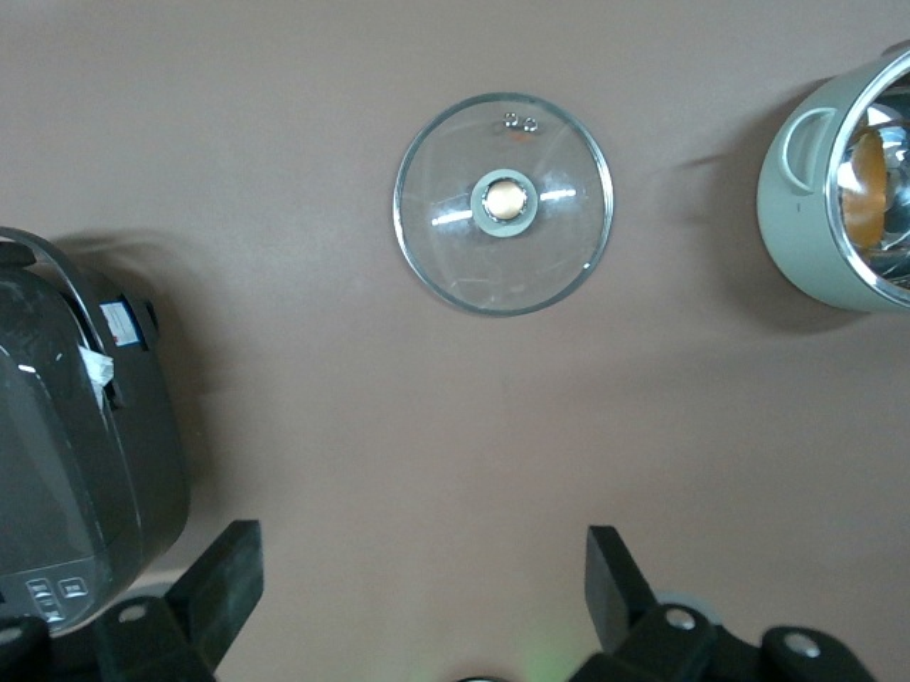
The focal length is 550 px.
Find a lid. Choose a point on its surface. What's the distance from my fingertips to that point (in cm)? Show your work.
Where the fingertips would meet: at (424, 555), depth: about 16.4 cm
Lid: at (504, 188), depth: about 58.1 cm
Forward = object depth - fingertip depth = 58.1 - 16.4 = 41.7 cm
Right of the fingertips: about 5.7 cm
Down from the fingertips: about -23.0 cm
Distance = sqrt(forward^2 + right^2 + down^2) = sqrt(41.7^2 + 5.7^2 + (-23.0)^2) = 48.0 cm
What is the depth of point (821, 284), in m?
0.55
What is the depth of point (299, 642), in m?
0.70
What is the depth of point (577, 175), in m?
0.61
